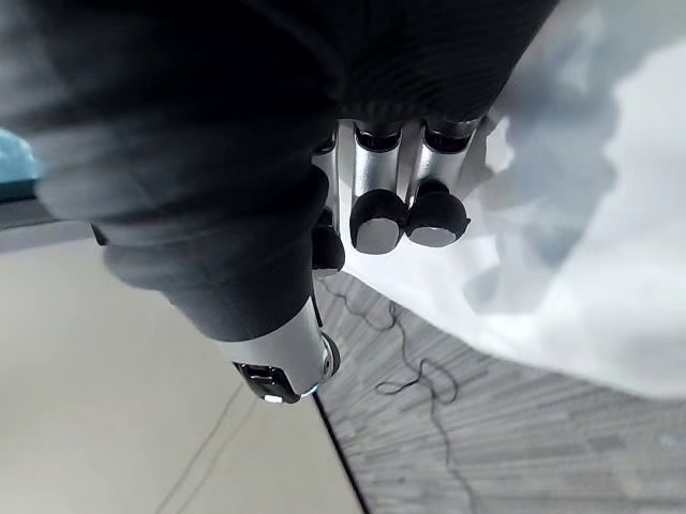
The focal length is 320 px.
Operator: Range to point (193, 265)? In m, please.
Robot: 0.069 m
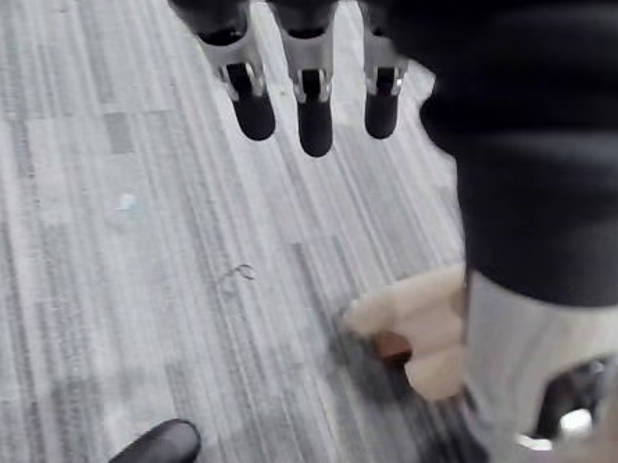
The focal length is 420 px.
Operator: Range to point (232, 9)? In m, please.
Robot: 0.094 m
